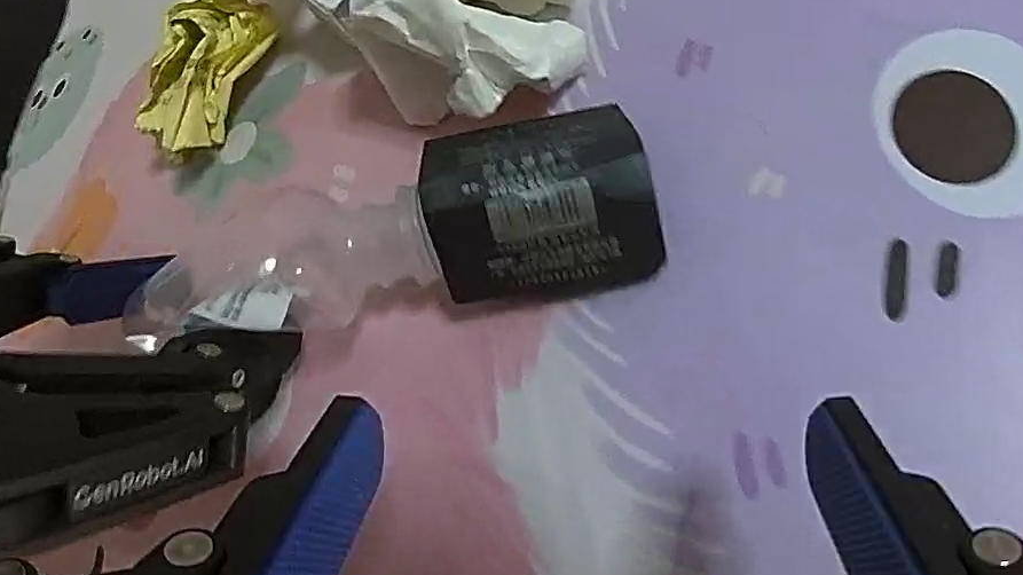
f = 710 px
Q: Would a ruler show the black box at pixel (542,204) as wider than 10 cm? Return a boolean.
A: False
